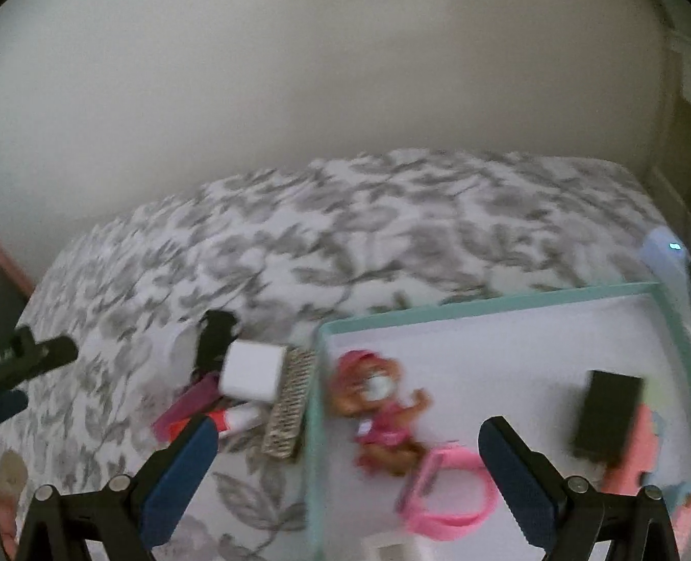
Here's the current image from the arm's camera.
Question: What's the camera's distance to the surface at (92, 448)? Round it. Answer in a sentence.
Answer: The distance between the lens and the surface at (92, 448) is 8 in.

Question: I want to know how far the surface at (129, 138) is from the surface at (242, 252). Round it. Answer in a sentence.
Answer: The 3D distance between the surface at (129, 138) and the surface at (242, 252) comes to 16 in.

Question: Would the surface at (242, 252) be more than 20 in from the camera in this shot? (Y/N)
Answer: N

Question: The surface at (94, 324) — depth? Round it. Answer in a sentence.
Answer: In this image, the depth of the surface at (94, 324) is roughly 13 in.

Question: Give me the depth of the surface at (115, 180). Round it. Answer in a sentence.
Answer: The camera is separated from the surface at (115, 180) by 20 in.

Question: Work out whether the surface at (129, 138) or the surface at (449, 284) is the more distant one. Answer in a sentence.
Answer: Of the two, the surface at (129, 138) and the surface at (449, 284), the farther is the surface at (129, 138).

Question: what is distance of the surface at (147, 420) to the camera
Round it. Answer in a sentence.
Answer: The z-distance from the camera to the surface at (147, 420) is 8 in.

